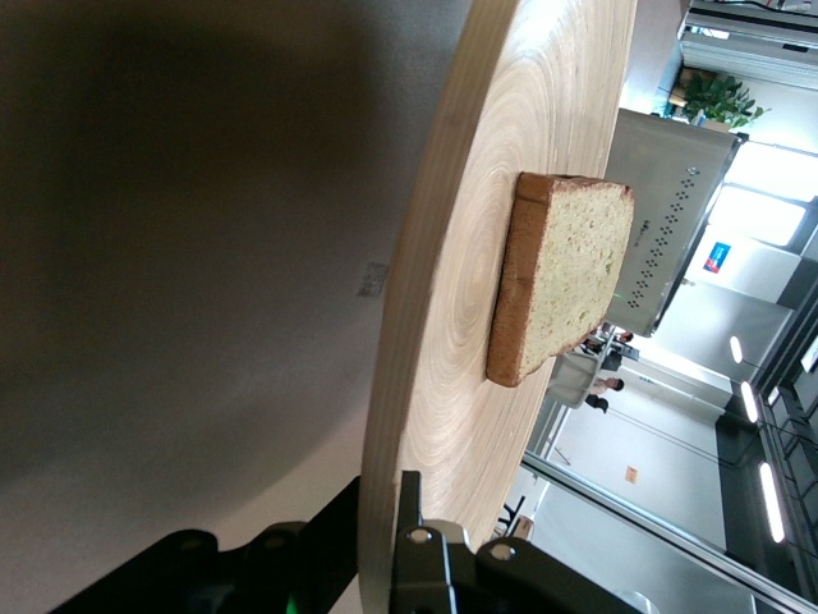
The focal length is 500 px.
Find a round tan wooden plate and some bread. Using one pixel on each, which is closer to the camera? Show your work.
Round tan wooden plate: at (529, 99), depth: about 16.3 cm
Bread: at (569, 229), depth: about 20.9 cm
Depths: 16.3 < 20.9
Answer: round tan wooden plate
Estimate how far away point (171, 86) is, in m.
0.154
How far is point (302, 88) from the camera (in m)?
0.201
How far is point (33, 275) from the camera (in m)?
0.140
